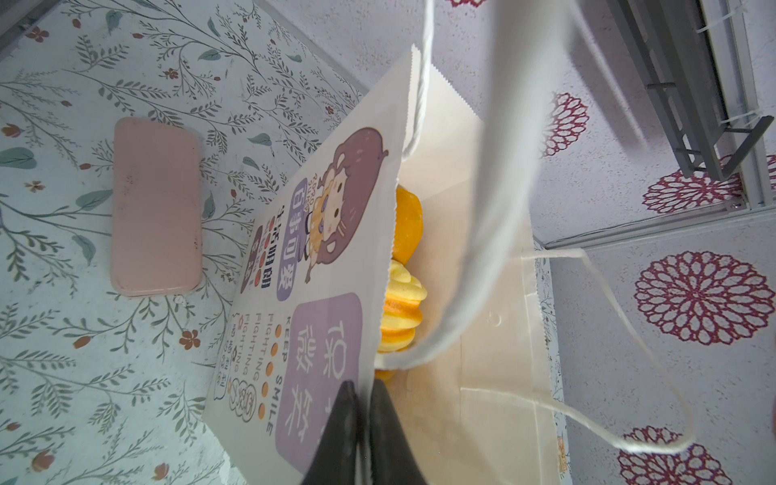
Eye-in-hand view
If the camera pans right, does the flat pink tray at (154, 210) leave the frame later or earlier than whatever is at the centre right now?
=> Earlier.
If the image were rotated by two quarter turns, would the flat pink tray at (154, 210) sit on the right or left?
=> Right.
